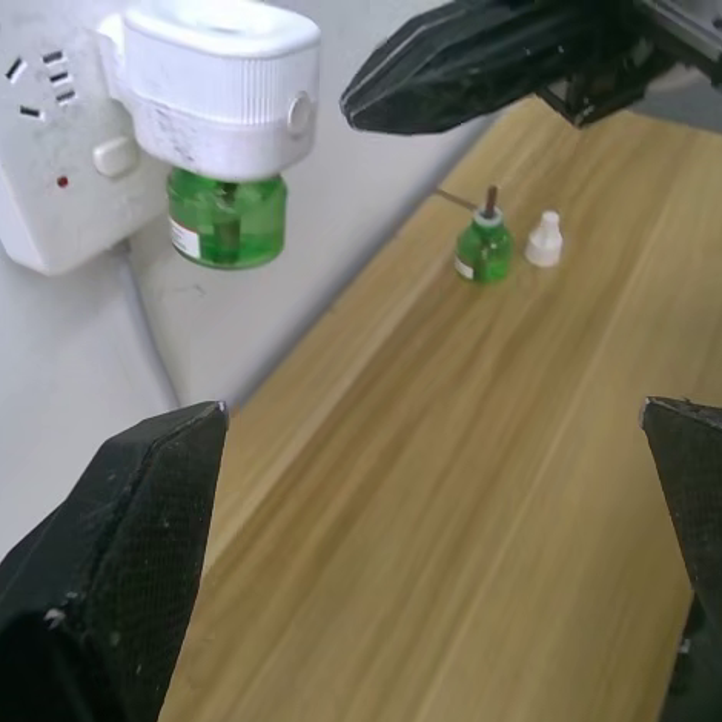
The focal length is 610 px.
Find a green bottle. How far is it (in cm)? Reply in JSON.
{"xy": [228, 223], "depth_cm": 19.5}
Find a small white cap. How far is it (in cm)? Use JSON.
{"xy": [546, 241], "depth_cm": 46.6}
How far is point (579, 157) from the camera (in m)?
0.57
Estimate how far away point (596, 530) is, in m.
0.35
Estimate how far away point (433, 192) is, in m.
0.55
